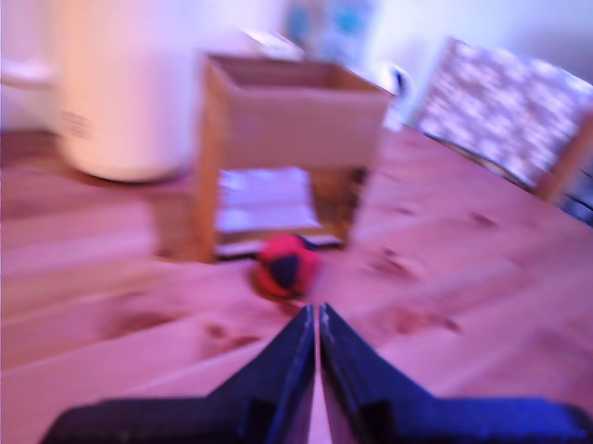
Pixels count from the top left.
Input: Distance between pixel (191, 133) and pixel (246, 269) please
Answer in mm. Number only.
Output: 207
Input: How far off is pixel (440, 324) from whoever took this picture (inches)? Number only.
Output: 15.0
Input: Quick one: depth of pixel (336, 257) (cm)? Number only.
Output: 43.6
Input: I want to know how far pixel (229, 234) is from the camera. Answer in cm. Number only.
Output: 43.3
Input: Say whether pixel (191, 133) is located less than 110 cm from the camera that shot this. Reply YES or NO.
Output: YES
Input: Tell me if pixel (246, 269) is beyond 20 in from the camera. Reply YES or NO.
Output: NO
